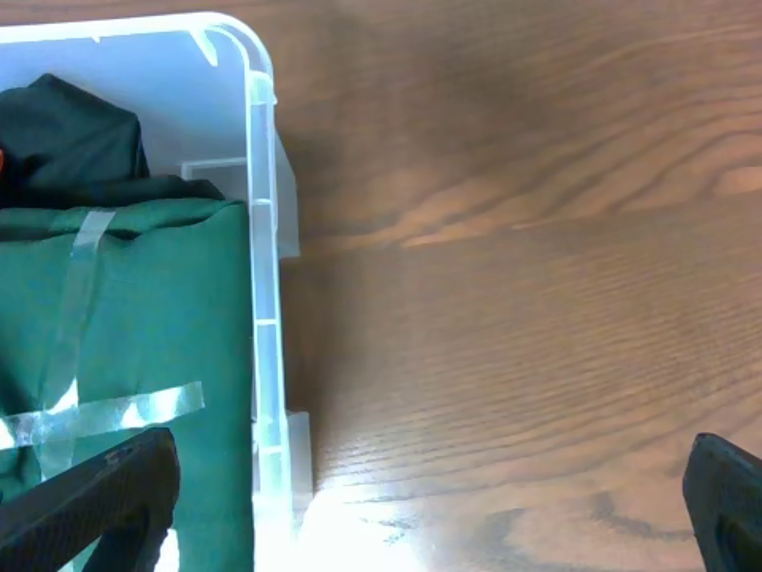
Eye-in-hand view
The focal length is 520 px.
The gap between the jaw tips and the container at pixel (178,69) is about 243 millimetres.
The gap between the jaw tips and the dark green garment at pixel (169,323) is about 152 millimetres.
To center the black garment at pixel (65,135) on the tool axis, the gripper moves 185 millimetres left and 32 millimetres up.
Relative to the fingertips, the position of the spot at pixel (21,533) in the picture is lower.
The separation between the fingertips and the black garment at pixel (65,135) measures 268 millimetres.
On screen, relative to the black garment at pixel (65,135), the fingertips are lower.
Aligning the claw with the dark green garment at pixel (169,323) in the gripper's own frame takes 105 millimetres left and 28 millimetres down.
